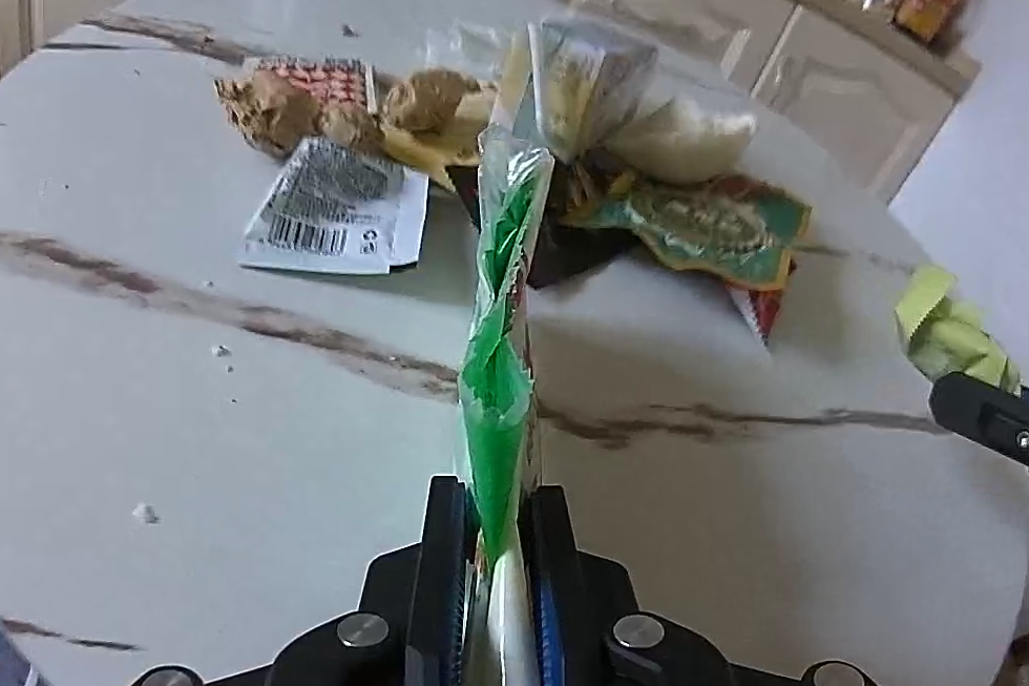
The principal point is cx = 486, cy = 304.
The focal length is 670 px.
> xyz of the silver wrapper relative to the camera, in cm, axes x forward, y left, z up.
(28.5, 6.6, 4.9)
